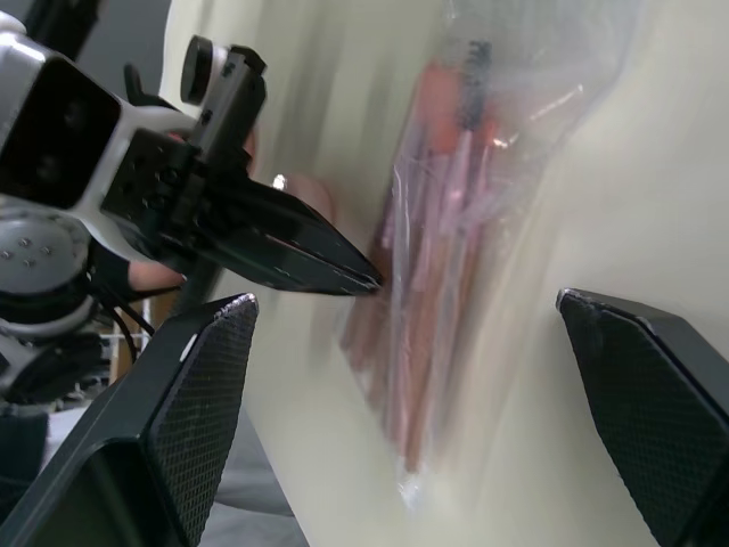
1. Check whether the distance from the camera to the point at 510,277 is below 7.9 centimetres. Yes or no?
No
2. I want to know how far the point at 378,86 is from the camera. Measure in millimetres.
171 millimetres
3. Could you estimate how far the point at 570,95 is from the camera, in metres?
0.101 metres
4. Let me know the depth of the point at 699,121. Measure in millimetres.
81 millimetres
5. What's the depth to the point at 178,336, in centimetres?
7.1 centimetres
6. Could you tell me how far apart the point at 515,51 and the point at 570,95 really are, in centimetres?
2.1 centimetres
